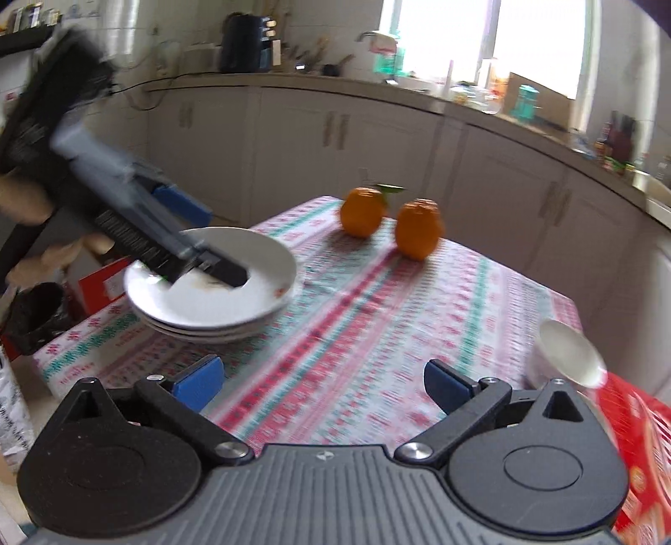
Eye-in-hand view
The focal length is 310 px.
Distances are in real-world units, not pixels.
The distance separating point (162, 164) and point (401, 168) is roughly 1364 mm.
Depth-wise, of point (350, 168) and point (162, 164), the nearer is point (350, 168).
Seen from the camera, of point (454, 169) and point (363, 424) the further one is point (454, 169).
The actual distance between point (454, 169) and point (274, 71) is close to 911 mm.
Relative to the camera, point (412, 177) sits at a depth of 1030 mm.
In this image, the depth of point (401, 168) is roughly 1031 mm.
